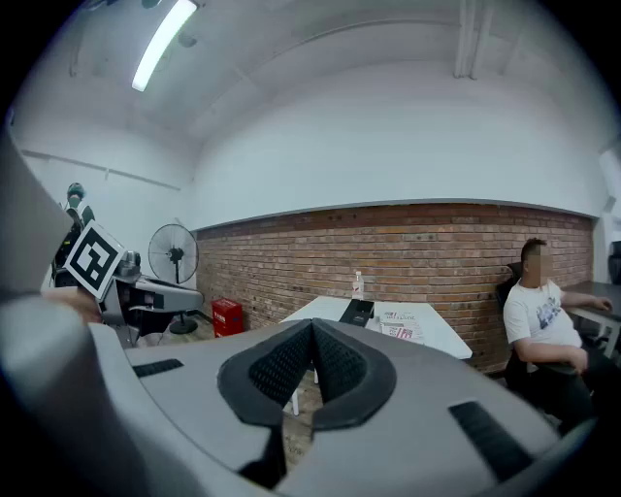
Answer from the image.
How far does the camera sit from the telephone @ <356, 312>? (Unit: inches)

About 25.4 in.

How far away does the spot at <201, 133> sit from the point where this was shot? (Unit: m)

About 2.037 m.

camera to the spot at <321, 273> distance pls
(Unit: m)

About 1.168 m.

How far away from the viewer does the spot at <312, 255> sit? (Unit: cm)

About 121.0 cm.

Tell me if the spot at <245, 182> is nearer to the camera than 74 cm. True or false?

False.

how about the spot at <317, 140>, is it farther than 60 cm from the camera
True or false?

True.

